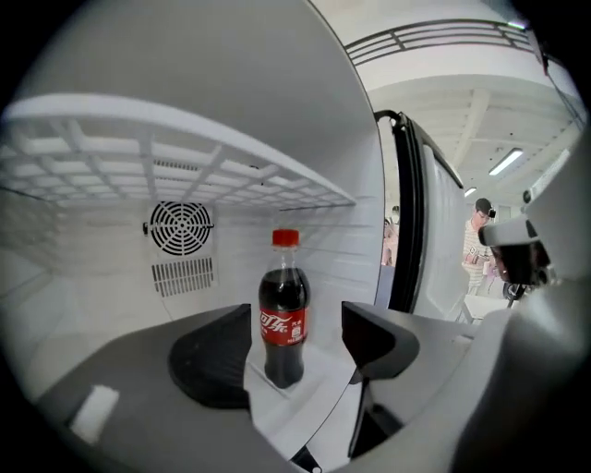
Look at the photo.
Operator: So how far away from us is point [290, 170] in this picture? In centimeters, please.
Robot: 7.6 centimeters
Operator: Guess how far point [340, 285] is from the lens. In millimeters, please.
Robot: 207 millimeters
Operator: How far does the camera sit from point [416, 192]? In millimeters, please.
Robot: 144 millimeters
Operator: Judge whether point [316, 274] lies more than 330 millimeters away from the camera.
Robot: No
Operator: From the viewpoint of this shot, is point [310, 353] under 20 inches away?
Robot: Yes
